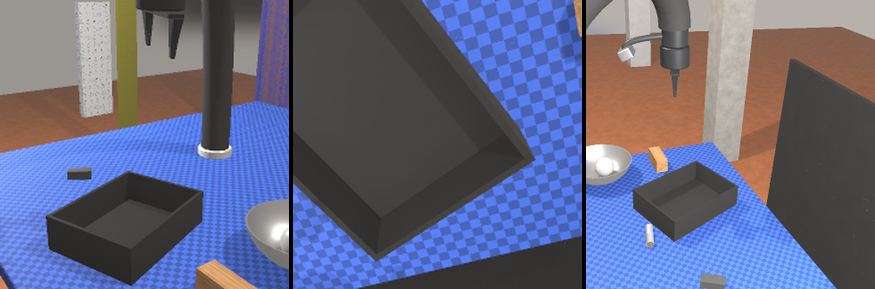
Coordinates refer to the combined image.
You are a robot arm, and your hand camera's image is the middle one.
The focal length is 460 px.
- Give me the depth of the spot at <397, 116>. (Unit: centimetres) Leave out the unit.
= 43.3
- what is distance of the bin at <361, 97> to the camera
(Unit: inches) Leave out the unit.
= 16.7
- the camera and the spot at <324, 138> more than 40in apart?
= no
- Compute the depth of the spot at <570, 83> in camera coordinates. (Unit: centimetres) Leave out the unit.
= 43.1
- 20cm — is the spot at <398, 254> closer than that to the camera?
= no
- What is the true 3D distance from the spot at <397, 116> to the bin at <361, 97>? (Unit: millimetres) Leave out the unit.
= 37
